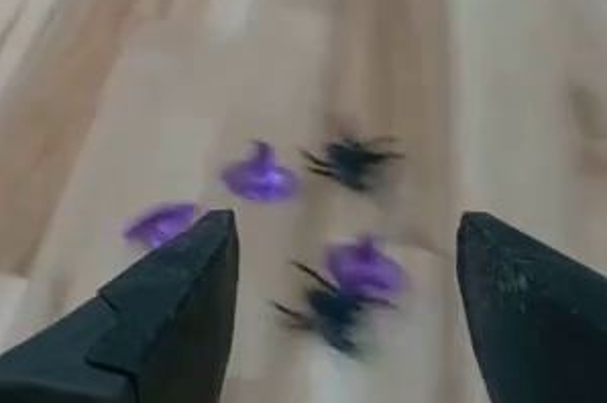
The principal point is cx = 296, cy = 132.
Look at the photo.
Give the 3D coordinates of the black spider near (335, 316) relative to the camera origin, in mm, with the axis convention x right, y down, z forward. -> (12, 56, 198)
